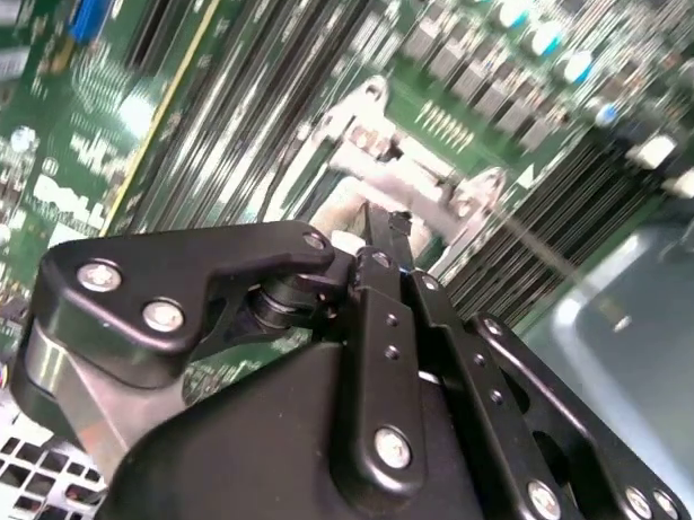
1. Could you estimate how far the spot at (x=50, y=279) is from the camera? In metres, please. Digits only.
0.07
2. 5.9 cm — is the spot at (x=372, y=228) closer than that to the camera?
No.
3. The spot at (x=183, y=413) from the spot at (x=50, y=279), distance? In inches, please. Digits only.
1
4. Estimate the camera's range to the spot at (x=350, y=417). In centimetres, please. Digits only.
7
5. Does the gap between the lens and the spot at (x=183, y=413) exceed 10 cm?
No.
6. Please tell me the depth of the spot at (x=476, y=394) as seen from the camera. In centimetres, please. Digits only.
8
